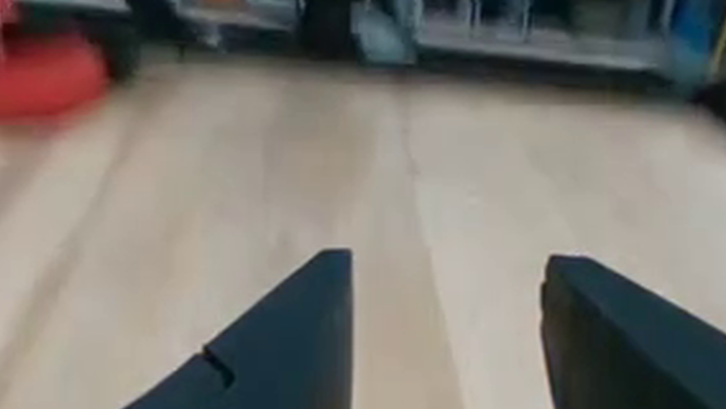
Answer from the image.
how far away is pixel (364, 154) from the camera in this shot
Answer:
58.6 centimetres, roughly.
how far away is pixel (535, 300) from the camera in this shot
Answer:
44.6 centimetres, roughly.
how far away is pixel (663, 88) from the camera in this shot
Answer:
77.9 centimetres, roughly.
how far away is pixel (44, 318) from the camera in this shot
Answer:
37.6 centimetres, roughly.
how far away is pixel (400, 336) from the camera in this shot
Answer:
40.1 centimetres, roughly.
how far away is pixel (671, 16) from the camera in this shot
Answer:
360.6 centimetres, roughly.
